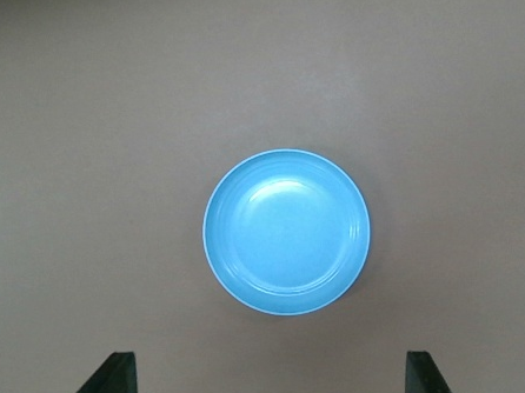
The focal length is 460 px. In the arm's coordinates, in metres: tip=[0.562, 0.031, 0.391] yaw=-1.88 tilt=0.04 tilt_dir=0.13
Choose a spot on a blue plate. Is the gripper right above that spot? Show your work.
Blue plate: at (286, 232)
Spot straight below the gripper: (298, 222)
Offset right in the picture: about -0.015 m
Offset up in the picture: about -0.012 m
Picture right, in the arm's axes = (cos(yaw), sin(yaw)) = (cos(-1.88), sin(-1.88)) = (-0.304, -0.953)
Picture up, in the arm's axes = (-sin(yaw), cos(yaw)) = (0.953, -0.304)
Move = offset right * picture right + offset up * picture up = -0.015 * (-0.304, -0.953) + (-0.012) * (0.953, -0.304) = (-0.007, 0.018) m
Goal = tip + move = (0.562, 0.031) + (-0.007, 0.018) = (0.555, 0.049) m
Distance to move = sqrt((-0.007)^2 + 0.018^2) = 0.019 m
Lined up (within 0.02 m)? 0.019 < 0.02, so yes
